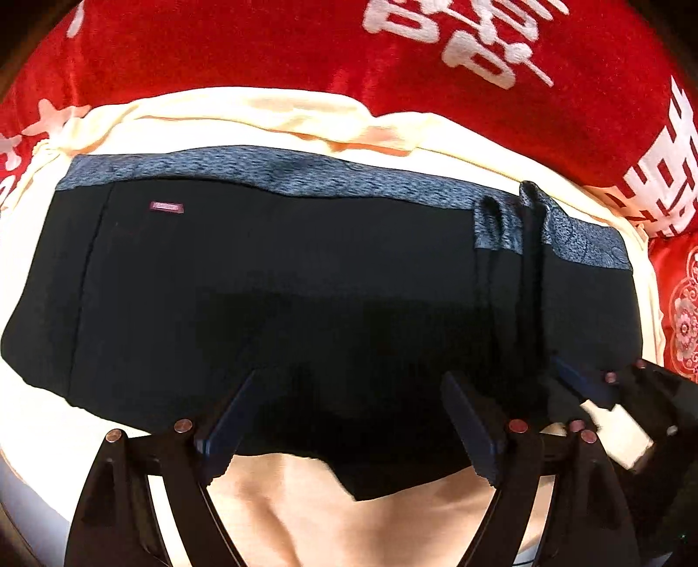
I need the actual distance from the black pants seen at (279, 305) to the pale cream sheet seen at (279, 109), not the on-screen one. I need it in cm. Around 16 centimetres.
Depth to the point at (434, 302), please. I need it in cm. Around 16 centimetres.
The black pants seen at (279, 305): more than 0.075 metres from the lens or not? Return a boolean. True
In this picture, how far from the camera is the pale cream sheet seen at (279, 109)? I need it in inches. Around 7 inches.
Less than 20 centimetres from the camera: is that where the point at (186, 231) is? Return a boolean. True
